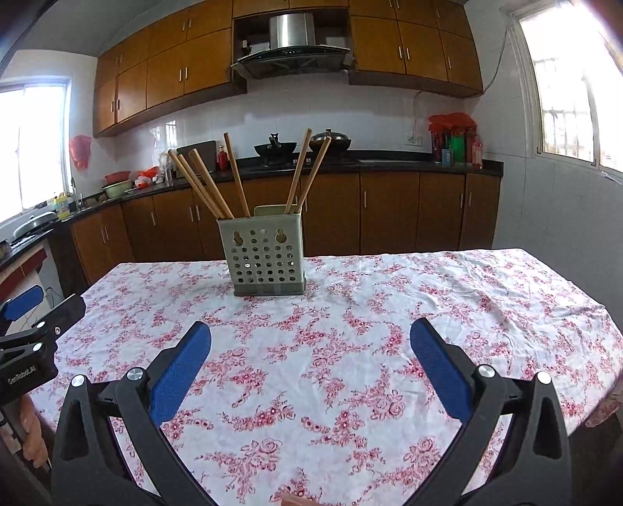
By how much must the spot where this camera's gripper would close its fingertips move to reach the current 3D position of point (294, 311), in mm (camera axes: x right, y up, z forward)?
(-27, -57, 245)

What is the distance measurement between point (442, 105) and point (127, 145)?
3.29 m

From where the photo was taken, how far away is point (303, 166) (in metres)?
1.53

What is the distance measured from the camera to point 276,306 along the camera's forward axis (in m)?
0.39

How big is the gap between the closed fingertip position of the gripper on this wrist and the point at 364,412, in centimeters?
15.6

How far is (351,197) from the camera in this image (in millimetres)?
1532

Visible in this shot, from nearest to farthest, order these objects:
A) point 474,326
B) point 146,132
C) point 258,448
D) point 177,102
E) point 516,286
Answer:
1. point 258,448
2. point 474,326
3. point 516,286
4. point 177,102
5. point 146,132

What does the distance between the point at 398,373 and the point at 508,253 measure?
0.55 metres

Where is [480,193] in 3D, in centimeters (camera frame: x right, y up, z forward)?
(128.9, 45.2, 146.1)

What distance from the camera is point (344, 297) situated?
15.89 inches

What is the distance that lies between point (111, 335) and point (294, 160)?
1.57 m

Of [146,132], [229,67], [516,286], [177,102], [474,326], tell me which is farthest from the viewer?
[146,132]

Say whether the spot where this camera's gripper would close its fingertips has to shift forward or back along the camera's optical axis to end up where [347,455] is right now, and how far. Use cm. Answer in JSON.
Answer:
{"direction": "forward", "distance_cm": 3.0}

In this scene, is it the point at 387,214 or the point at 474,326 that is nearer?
the point at 474,326

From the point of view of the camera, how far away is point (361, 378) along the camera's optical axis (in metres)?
0.25

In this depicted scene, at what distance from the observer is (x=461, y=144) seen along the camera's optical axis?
1615 millimetres

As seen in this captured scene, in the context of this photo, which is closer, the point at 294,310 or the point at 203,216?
the point at 294,310

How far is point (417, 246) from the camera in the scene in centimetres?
165.6

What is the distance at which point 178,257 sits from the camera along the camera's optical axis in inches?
68.13

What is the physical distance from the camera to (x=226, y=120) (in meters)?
1.85

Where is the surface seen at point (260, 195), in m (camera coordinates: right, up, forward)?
(-0.336, 0.377, 1.538)

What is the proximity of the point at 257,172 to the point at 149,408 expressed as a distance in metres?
1.56

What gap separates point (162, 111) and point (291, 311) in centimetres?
232.4

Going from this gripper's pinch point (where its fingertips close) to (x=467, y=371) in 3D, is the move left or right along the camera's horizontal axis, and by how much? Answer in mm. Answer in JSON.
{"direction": "right", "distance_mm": 54}

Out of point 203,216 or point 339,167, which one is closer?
point 339,167

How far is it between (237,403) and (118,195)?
2411mm

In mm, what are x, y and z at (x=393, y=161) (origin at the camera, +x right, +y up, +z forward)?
(698, 778, 1859)
